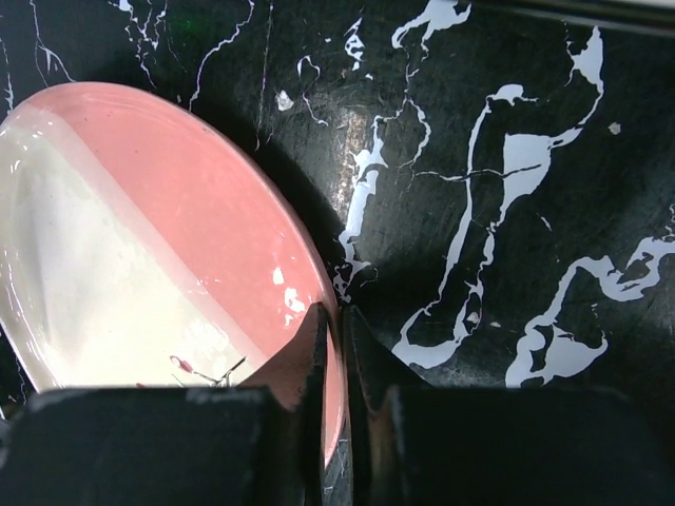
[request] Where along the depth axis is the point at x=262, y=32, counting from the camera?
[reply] 13.7 cm.
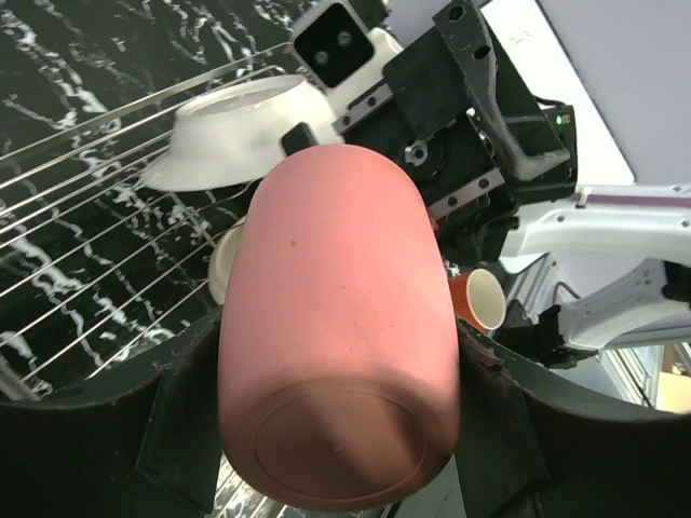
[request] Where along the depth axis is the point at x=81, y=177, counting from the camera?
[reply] 39.1 cm.
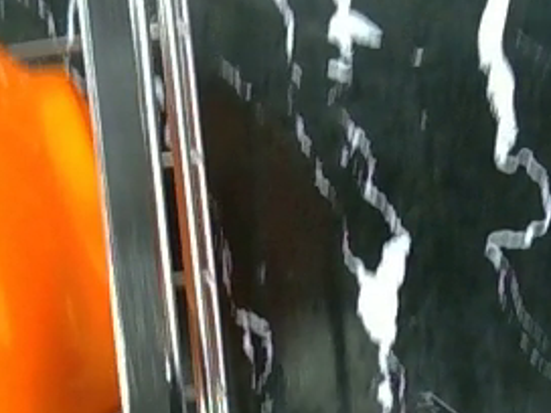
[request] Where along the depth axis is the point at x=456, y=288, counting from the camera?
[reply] 20.7 cm.
